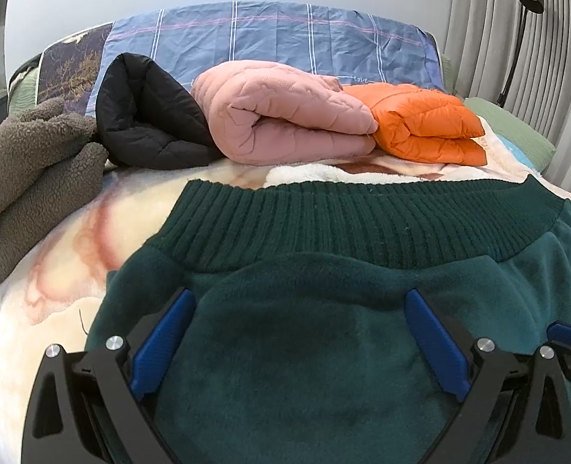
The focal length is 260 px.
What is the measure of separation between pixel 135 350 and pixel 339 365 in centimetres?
8.2

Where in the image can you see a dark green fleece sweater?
(319,350)

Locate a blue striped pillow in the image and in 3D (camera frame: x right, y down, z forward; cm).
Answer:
(277, 41), at (-3.9, -73.7, 80.1)

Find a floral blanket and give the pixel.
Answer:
(40, 287)

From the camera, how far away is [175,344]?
3.90 inches

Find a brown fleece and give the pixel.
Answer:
(23, 179)

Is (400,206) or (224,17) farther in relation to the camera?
(224,17)

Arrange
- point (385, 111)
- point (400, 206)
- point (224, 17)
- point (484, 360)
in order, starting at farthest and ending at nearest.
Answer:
1. point (224, 17)
2. point (385, 111)
3. point (400, 206)
4. point (484, 360)

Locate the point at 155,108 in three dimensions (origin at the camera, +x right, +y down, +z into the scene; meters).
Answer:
(-0.162, -0.150, 0.262)

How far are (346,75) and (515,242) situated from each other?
0.959m

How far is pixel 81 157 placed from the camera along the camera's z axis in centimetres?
21.7

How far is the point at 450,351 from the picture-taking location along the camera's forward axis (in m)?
0.071

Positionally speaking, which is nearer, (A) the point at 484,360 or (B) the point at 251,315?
(A) the point at 484,360

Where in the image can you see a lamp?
(527, 4)

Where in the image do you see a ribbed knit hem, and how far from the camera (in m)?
(360,220), 0.159 m

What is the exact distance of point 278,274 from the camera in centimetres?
12.5

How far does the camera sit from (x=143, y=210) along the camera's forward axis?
228 millimetres

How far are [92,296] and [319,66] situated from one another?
40.17 inches

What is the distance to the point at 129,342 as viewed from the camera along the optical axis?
7.7cm

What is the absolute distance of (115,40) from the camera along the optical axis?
0.660 metres

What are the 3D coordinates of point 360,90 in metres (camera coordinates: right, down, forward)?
(0.134, -0.256, 0.400)

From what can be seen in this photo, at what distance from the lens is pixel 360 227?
155 millimetres

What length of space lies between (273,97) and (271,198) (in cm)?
14.7
